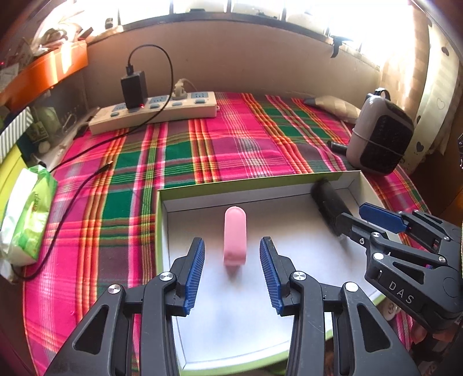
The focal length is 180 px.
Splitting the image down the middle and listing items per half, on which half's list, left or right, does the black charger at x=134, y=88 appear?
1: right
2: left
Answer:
2
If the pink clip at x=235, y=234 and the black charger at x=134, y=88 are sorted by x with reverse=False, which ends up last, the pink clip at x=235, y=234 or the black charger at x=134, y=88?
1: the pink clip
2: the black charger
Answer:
1
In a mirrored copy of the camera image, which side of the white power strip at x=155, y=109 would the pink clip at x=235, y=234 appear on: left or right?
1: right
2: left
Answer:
2
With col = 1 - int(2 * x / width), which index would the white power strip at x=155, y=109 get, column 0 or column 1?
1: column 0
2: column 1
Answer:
2
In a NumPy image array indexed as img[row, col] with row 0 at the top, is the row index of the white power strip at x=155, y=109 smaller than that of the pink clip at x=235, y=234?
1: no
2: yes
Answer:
2
